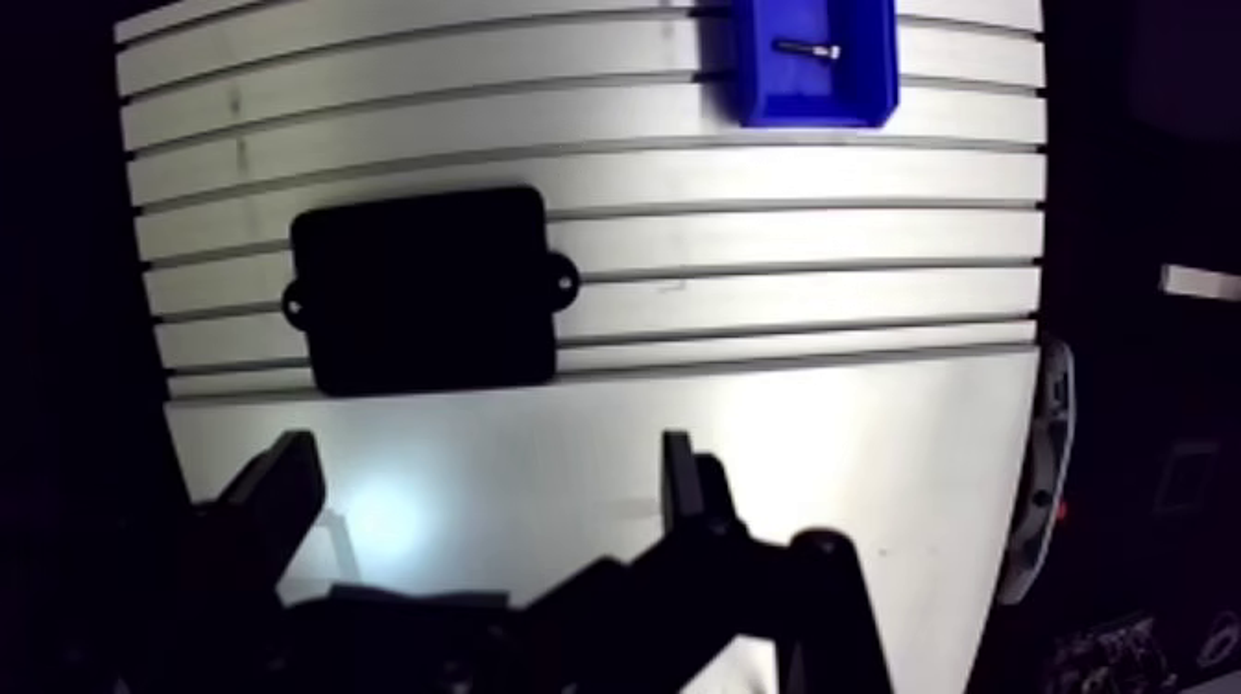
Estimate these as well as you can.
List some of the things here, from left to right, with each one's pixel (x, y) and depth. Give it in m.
- metal bolt: [824, 52]; 0.474 m
- blue plastic bin: [861, 87]; 0.464 m

